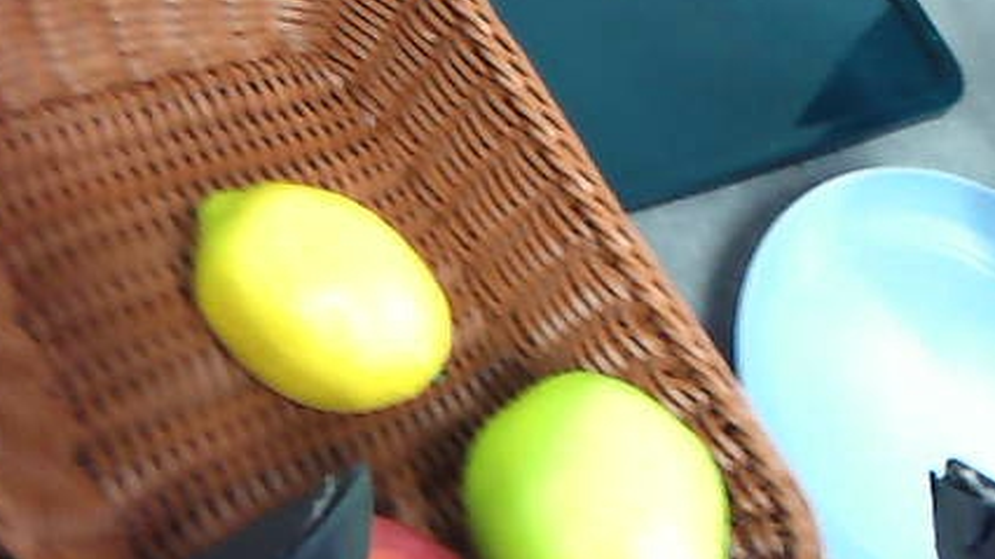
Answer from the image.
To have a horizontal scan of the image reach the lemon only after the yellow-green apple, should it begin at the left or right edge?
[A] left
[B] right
[B]
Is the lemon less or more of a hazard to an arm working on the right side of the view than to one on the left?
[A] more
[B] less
[B]
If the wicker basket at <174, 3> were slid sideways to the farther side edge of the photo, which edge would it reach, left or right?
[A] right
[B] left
[A]
